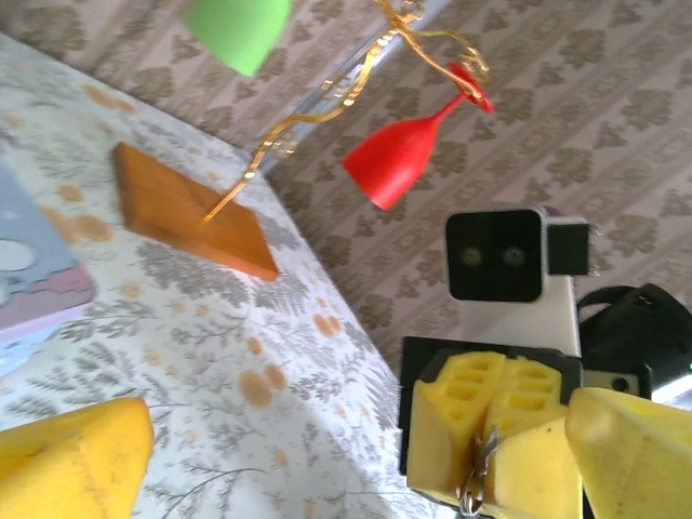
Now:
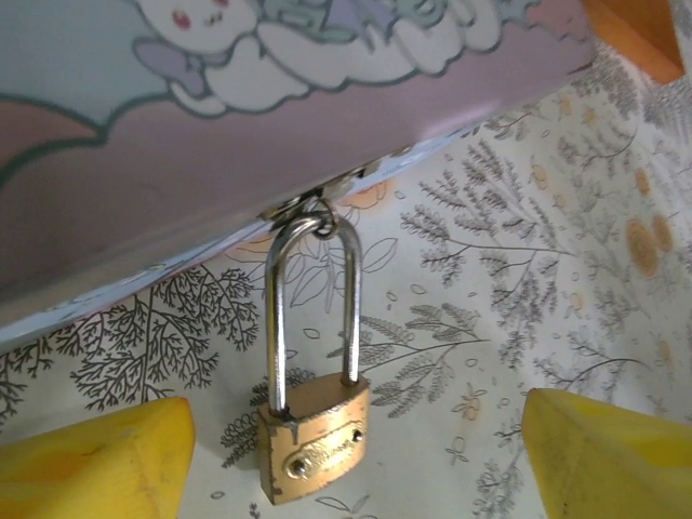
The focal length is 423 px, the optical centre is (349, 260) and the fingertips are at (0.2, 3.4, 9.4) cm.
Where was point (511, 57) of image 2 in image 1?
[17, 309]
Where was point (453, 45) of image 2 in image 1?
out of view
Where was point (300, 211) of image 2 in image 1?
out of view
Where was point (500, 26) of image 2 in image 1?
[8, 295]
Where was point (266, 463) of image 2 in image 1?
out of view
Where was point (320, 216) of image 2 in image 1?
out of view
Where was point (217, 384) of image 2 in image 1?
out of view
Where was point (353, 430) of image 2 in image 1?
out of view
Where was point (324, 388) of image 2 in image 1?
out of view
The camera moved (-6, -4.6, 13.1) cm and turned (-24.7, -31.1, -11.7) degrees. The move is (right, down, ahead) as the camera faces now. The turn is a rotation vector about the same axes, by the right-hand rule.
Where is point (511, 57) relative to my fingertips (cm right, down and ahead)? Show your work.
Same point in image 1: (17, 309)
Lens distortion: small
Corrected for the turn = (17, 309) rotated by (24.7, 31.1, 11.7) degrees = (303, 90)
Parallax in x = 303 − 511 = -208 px
Pixels from centre = 303 − 349 = -46 px
Depth = (focal length × move right − pixels from centre × move ahead) ÷ parallax = (423 × (-6) − (-46) × 13.1) ÷ (-208) = (-2538 − (-602.6)) ÷ (-208) = -1935.4 ÷ (-208) = 9.3 cm
Right of the camera = (x − centre x) × depth ÷ focal length = (511 − 349) × 9.3 ÷ 423 = 3.6 cm
Down from the camera = (y − centre y) × depth ÷ focal length = (57 − 260) × 9.3 ÷ 423 = -4.5 cm
Offset = (right, down, depth) − fingertips = (3.6, -4.5, 9.3) − (0.2, 3.4, 9.4) = (3.4, -7.9, -0.1) cm
Would closing now pinch that exact spot? no
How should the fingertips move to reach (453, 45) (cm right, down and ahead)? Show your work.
Same point in image 1: out of view, so can't triangulate
Depth by eye ≈ 7.6 cm
Right of the camera = (x − centre x) × depth ÷ focal length = (453 − 349) × 7.6 ÷ 423 = 1.9 cm
Down from the camera = (y − centre y) × depth ÷ focal length = (45 − 260) × 7.6 ÷ 423 = -3.9 cm
Offset = (right, down, depth) − fingertips = (1.9, -3.9, 7.6) − (0.2, 3.4, 9.4) = (1.7, -7.3, -1.8) cm
Would closing now pinch that exact spot? no
